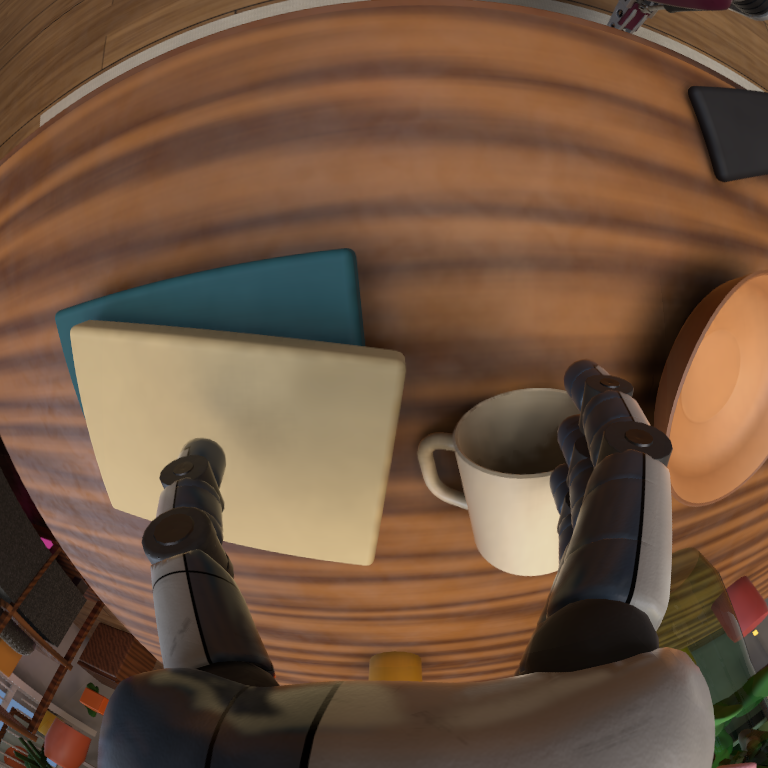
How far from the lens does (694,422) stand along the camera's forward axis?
233 mm

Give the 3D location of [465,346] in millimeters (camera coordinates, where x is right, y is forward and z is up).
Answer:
(51, 222, 24)

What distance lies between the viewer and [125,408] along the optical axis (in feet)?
0.561

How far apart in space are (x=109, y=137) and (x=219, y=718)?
0.314 metres

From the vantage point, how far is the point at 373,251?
0.201 metres

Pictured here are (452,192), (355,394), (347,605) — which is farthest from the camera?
(347,605)

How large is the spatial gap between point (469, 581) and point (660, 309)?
0.294 m

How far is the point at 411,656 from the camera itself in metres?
0.368

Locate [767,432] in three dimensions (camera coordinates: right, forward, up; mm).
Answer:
(363, 199, -46)

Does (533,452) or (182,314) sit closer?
(182,314)

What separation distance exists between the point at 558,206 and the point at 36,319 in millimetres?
427

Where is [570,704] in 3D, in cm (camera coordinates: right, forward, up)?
(1.8, 2.1, -3.0)

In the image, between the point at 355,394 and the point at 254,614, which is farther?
the point at 254,614

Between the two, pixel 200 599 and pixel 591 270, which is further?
pixel 591 270

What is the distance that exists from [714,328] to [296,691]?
33.3cm

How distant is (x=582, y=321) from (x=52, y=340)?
16.82 inches

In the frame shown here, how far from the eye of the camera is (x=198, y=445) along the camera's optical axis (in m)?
0.126

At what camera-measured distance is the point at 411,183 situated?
18.5 centimetres

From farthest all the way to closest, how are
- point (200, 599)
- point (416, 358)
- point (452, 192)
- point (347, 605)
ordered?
point (347, 605) > point (416, 358) > point (452, 192) > point (200, 599)

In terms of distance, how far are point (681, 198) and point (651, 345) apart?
116 mm

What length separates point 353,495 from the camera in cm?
18.7

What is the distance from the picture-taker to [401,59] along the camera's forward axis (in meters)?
0.153

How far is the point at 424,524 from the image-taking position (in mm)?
279
